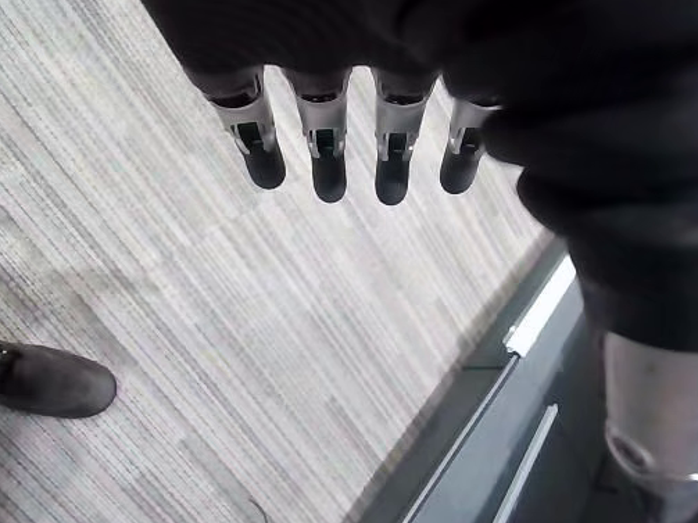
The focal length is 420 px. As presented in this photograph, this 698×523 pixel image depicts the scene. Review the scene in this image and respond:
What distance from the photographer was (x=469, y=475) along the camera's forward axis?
59.9cm

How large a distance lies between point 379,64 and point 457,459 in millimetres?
616

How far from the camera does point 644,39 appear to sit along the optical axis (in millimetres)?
46

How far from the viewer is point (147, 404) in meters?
0.52

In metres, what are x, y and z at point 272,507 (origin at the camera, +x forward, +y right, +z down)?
(0.565, -0.105, 0.338)

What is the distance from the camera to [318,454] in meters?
0.62

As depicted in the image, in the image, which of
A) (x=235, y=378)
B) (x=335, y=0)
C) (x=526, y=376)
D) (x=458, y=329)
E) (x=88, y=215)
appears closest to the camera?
(x=335, y=0)

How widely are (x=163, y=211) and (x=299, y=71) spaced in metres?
0.54

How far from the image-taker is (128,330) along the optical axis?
1.740ft

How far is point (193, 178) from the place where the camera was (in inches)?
23.99

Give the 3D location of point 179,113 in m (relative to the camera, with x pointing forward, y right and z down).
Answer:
(0.617, -0.231, -0.202)

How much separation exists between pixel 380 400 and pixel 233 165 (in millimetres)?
436

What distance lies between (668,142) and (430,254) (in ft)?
2.56

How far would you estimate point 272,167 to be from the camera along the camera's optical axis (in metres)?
0.17

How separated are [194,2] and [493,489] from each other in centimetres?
71.2

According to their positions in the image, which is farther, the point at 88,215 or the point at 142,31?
the point at 142,31

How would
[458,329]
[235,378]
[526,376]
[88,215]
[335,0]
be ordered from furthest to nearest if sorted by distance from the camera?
1. [458,329]
2. [526,376]
3. [235,378]
4. [88,215]
5. [335,0]

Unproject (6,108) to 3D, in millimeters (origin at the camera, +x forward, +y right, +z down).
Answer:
(515, -384, -170)

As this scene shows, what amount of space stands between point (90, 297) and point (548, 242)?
0.98 metres

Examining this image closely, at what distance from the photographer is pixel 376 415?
68.3 centimetres

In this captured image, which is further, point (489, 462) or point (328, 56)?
point (489, 462)

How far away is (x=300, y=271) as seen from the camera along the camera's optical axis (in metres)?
0.67
